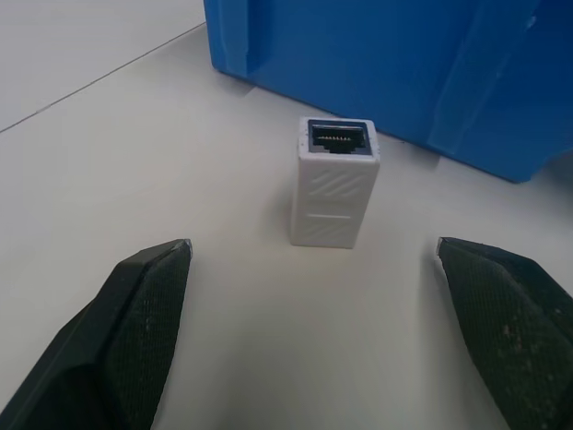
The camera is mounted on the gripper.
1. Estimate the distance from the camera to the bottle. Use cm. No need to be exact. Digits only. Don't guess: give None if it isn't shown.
None
2. From the camera's viewpoint, is the surface at (562, 389) closer in than the coupler? Reply YES or NO. Don't guess: give None if it isn't shown.
YES.
3. Is the surface at (226, 340) out past 20 centimeters from the camera? Reply YES or NO.
NO.
4. How far does the camera sit from the surface at (332, 41) (cm)? No need to be exact. Digits only.
13
